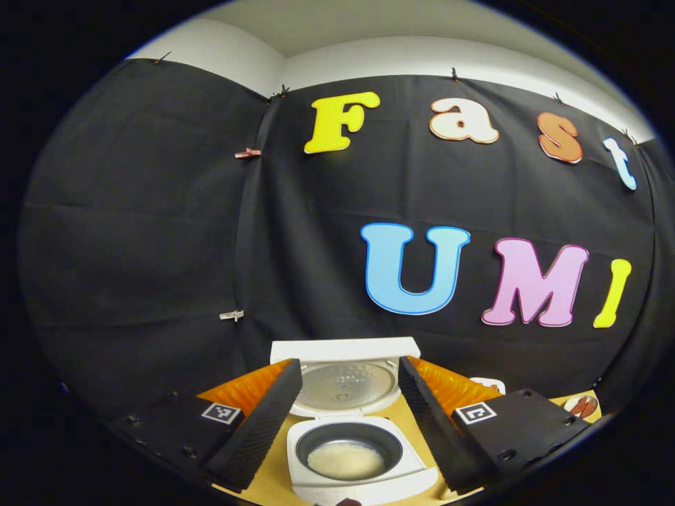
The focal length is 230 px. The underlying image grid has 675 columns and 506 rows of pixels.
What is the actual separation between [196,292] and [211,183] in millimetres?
454

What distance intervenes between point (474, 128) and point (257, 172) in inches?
32.81

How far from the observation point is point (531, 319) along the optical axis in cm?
45.5

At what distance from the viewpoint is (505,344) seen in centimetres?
48.9

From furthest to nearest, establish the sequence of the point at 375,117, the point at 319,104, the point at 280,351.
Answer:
the point at 319,104, the point at 375,117, the point at 280,351

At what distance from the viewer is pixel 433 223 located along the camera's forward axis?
60.5cm

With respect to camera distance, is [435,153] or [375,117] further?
[375,117]

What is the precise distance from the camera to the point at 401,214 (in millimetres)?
643

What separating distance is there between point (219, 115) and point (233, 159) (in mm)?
248

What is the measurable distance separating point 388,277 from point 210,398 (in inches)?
24.61

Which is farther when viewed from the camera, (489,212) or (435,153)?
(435,153)

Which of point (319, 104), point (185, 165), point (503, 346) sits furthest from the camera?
point (319, 104)

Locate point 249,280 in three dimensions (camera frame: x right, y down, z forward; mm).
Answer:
(-346, 121, 826)

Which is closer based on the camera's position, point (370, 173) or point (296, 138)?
point (370, 173)

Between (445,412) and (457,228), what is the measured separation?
609 mm

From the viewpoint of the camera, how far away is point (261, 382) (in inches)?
4.21

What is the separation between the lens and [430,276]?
60.9 centimetres

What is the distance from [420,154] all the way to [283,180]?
50.0cm

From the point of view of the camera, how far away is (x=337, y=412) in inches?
13.27

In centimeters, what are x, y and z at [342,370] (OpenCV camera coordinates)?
(0.6, 19.8, 29.3)

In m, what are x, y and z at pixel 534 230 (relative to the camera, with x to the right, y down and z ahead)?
(0.570, -0.078, 0.466)

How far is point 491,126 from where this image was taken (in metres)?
0.492

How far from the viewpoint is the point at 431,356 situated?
23.27 inches
